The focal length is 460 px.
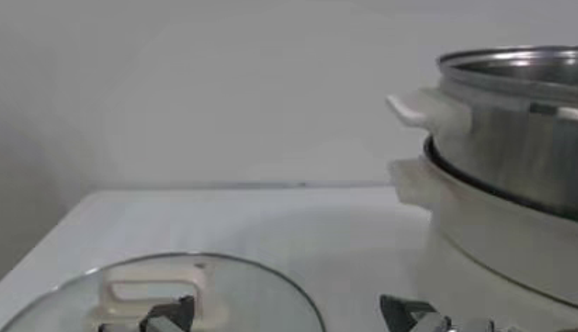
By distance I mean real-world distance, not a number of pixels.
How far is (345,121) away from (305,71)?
95mm

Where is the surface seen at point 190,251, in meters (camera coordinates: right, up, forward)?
(-0.116, -0.100, 0.533)

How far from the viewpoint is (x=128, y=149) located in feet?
2.288

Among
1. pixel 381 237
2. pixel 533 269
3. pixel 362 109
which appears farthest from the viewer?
pixel 362 109

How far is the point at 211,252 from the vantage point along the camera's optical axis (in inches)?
20.84

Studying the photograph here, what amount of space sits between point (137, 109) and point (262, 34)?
212mm

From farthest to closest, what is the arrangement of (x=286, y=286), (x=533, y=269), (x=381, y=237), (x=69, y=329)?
(x=381, y=237) → (x=286, y=286) → (x=69, y=329) → (x=533, y=269)

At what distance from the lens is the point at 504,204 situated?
0.290 meters

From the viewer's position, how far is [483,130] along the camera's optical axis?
304 mm

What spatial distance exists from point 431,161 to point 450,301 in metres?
0.110

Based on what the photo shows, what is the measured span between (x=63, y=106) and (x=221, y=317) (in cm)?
46.4

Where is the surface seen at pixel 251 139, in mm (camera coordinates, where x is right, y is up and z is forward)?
(-58, 38, 702)

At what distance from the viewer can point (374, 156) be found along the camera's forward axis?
2.355 ft

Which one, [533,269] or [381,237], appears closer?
[533,269]

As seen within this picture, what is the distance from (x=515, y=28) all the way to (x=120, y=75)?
1.828 feet

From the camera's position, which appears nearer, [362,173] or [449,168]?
[449,168]

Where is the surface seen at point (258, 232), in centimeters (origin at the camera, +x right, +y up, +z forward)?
(-4.0, -8.4, 57.8)

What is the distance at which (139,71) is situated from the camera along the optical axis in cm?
66.0

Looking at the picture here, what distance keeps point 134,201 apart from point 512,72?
0.510m

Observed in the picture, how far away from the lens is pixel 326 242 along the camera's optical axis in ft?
1.821

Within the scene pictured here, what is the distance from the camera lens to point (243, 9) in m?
0.639

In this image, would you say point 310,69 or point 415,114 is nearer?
point 415,114

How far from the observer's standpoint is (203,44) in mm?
652
